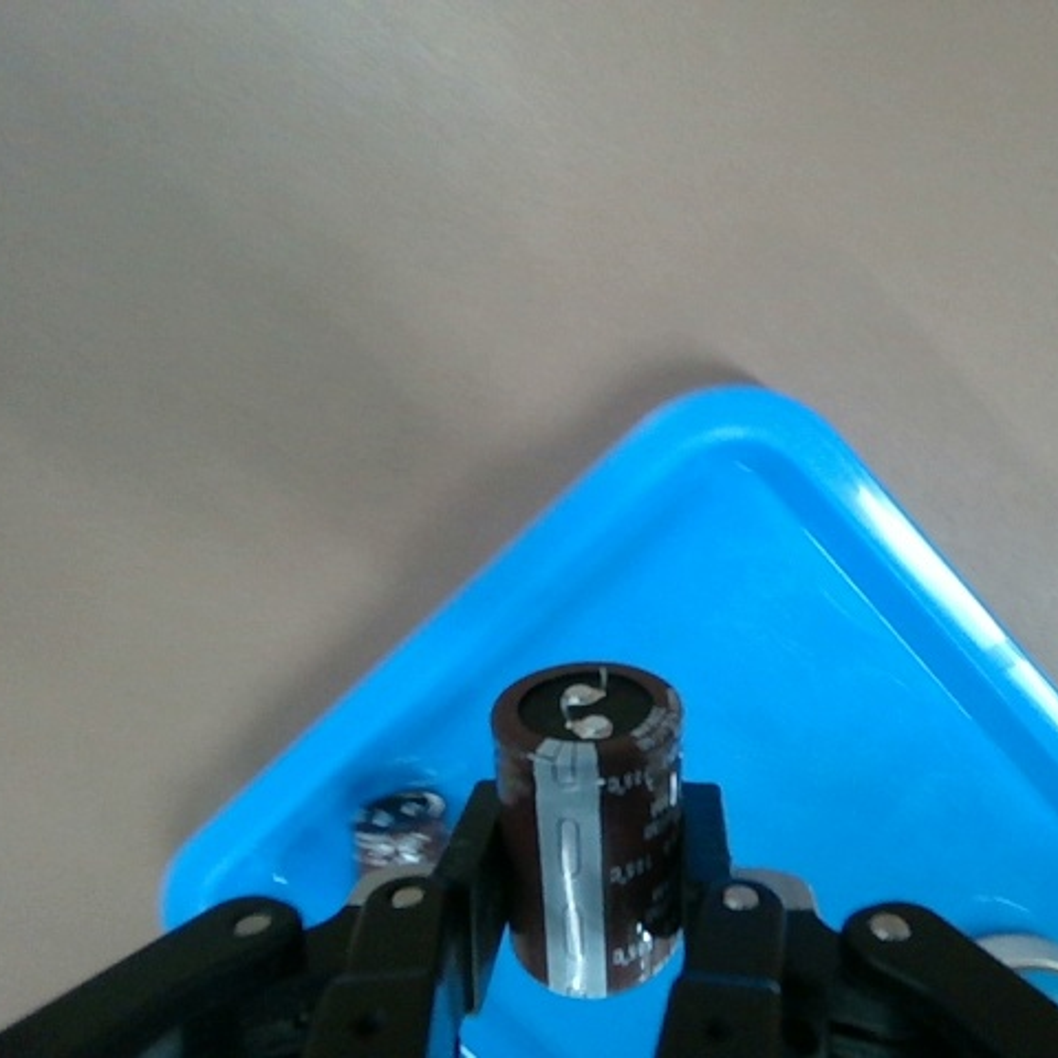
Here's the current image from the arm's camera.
Width across the capacitor at (585, 732), please. Tell me briefly. roughly 27 mm
How far off is the glossy blue plastic tray at (889, 748) from whoever took this picture? Tell me briefly. Somewhere near 279 mm.
How long is the capacitor at (585, 732) from one end to the other? Tell me briefly. Around 52 mm, longest side.
